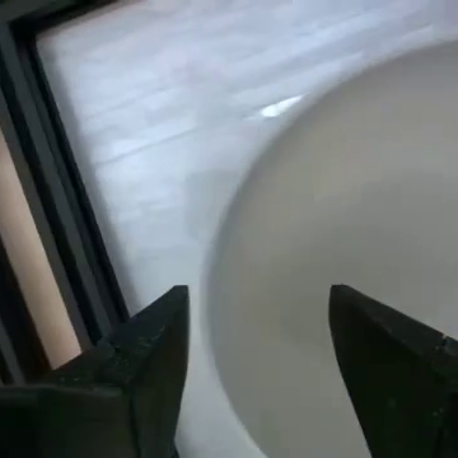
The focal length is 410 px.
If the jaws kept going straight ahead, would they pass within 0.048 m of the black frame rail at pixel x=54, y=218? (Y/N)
N
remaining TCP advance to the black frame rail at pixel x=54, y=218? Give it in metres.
Roughly 0.087 m.
